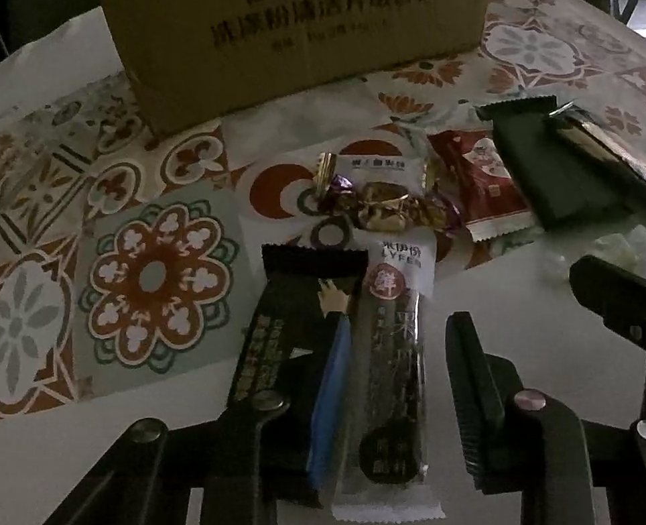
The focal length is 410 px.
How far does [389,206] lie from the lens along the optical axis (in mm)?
157

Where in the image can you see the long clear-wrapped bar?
[391,367]

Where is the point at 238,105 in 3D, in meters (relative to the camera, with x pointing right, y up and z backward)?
(-0.053, 0.091, -0.230)

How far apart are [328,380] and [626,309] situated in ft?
0.275

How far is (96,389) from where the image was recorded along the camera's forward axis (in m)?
0.147

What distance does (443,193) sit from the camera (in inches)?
6.56

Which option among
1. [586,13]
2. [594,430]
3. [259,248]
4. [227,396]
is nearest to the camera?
[594,430]

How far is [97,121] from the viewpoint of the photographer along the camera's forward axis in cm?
26.3

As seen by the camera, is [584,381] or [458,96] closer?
[584,381]

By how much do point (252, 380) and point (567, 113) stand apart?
19.3 centimetres

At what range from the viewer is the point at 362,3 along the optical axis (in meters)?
0.198

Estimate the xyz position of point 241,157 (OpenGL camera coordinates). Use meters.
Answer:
(-0.044, 0.054, -0.210)

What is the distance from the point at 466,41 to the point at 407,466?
0.257 metres

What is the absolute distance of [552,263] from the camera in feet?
0.489

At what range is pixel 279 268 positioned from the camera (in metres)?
0.154

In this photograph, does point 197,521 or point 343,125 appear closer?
point 197,521

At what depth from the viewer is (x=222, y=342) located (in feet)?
0.501

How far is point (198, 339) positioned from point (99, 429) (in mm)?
58
